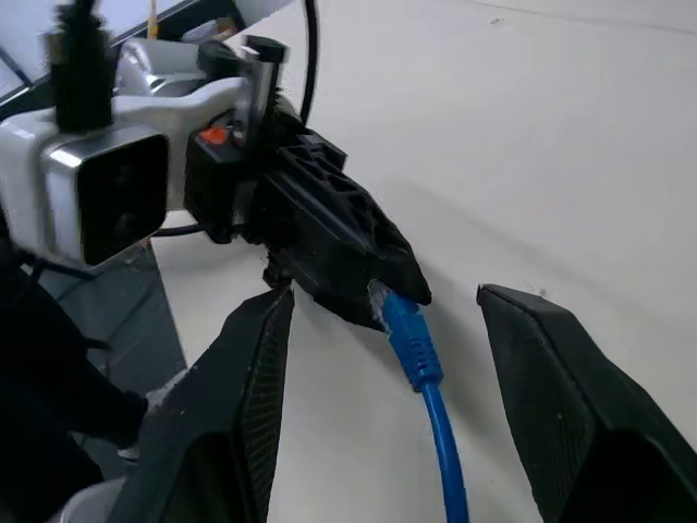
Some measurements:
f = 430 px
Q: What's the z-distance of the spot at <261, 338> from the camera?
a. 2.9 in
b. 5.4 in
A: a. 2.9 in
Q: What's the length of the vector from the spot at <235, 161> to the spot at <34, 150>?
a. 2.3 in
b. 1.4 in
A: a. 2.3 in
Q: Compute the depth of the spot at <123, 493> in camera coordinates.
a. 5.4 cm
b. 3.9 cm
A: a. 5.4 cm
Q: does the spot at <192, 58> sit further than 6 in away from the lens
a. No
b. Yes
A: b. Yes
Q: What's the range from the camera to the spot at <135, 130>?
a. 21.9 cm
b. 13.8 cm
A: b. 13.8 cm
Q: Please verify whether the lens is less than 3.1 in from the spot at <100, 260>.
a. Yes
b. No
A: b. No
